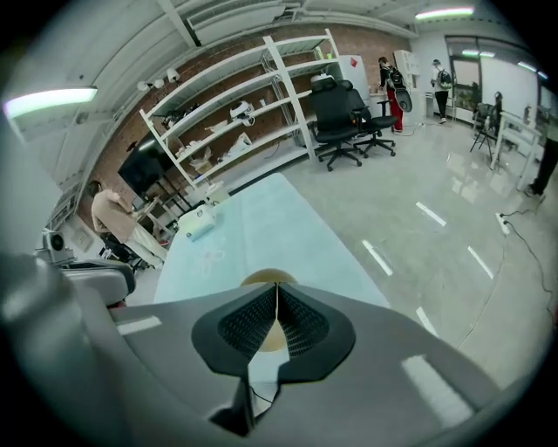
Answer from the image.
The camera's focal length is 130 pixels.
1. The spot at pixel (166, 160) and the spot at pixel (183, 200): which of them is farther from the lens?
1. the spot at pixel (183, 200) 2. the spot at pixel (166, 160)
1. the spot at pixel (183, 200)
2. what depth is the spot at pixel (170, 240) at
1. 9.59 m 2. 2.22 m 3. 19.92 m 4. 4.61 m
2. 2.22 m
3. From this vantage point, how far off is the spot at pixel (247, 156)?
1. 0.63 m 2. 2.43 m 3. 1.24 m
2. 2.43 m
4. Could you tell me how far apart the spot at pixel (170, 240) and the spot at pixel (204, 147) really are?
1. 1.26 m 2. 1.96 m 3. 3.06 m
2. 1.96 m
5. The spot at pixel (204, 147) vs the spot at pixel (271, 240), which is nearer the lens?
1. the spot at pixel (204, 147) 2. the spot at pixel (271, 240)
2. the spot at pixel (271, 240)
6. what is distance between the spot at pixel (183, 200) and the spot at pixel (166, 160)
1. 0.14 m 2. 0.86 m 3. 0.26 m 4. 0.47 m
2. 0.86 m
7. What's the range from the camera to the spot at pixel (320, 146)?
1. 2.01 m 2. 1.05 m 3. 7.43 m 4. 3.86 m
1. 2.01 m
